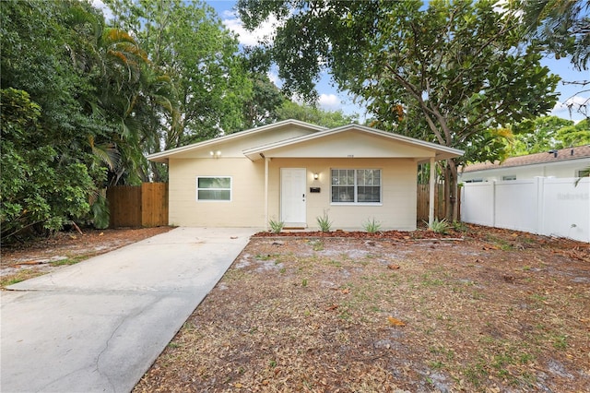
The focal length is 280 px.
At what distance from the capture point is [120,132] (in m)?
9.17

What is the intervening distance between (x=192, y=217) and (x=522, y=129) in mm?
12001

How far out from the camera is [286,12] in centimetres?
612

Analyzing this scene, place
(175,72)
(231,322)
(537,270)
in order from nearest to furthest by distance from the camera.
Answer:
(231,322)
(537,270)
(175,72)

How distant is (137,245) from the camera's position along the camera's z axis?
6969 mm

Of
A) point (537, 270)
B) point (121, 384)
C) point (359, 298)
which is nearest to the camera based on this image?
point (121, 384)

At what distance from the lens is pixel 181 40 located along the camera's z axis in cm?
1494

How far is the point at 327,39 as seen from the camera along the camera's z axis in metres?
6.43

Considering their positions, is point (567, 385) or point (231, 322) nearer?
point (567, 385)

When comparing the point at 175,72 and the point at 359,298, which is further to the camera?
the point at 175,72

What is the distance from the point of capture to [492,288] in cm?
400

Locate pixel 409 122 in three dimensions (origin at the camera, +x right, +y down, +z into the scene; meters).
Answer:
(4.96, -3.21, 12.05)

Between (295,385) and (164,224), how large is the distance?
32.7 feet

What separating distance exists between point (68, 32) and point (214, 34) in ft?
31.7

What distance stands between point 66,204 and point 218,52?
12899mm

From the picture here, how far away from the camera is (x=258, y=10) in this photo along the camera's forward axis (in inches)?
240

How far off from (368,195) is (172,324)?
8.08 metres

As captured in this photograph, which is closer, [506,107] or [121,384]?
[121,384]

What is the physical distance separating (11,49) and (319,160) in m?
7.86

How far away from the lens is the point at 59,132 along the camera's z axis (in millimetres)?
7074

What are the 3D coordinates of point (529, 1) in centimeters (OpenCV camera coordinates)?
(447, -372, 532)

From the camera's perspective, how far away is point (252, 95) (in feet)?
63.9

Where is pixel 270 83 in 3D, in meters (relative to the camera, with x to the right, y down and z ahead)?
(-1.92, -8.85, 21.86)
